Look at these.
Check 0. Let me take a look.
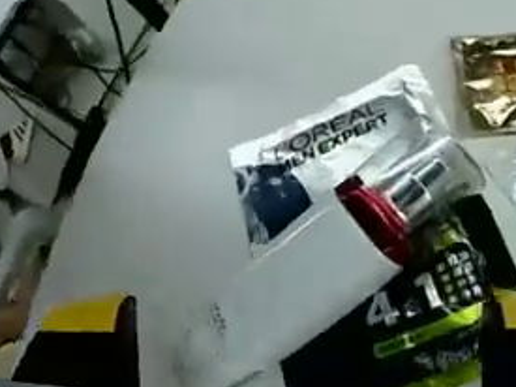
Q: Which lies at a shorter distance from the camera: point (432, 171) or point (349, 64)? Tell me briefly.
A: Point (432, 171).
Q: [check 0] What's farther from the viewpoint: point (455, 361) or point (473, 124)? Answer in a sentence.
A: Point (473, 124) is the more distant one.
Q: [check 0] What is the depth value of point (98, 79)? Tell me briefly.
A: Close to 180 cm.
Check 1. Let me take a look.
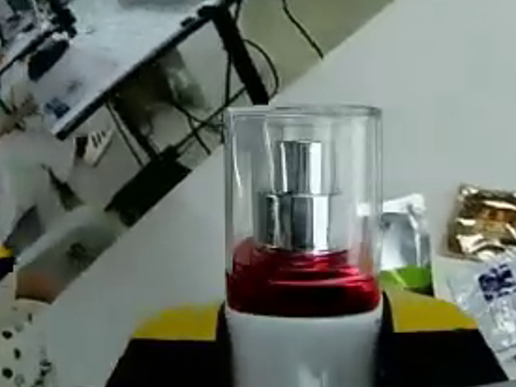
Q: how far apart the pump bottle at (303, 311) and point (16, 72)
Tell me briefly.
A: About 179 cm, straight-line.
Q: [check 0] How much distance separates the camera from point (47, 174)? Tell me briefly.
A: Maybe 150 cm.
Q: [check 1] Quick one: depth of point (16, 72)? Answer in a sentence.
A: It's roughly 143 cm from the lens.
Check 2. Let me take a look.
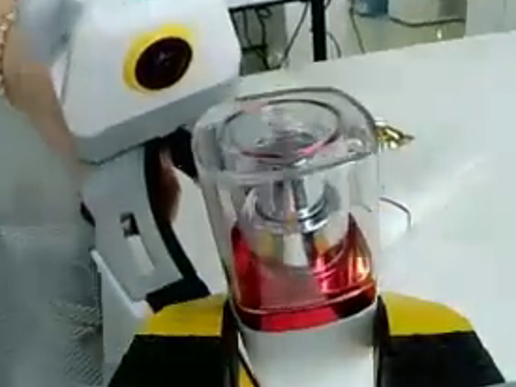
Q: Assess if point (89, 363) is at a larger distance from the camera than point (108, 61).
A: Yes
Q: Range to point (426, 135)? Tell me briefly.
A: Around 46 cm.
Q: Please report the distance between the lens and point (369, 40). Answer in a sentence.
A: The depth is 314 cm.
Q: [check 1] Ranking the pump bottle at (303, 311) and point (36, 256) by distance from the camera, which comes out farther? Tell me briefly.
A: Point (36, 256), I'd say.
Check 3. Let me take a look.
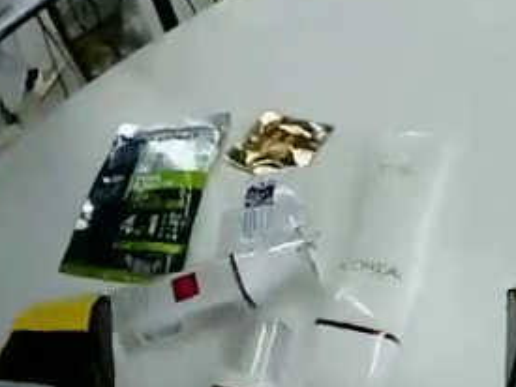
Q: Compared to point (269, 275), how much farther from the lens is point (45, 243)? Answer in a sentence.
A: Point (45, 243) is farther by 10 cm.
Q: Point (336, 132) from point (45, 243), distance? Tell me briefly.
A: Just about 26 cm.
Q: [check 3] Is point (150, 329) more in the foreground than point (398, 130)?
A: Yes
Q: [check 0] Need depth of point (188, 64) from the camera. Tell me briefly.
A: 31 cm, roughly.
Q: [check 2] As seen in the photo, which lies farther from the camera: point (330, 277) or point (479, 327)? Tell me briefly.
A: Point (479, 327).
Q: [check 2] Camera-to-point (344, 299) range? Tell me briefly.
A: Around 9 cm.
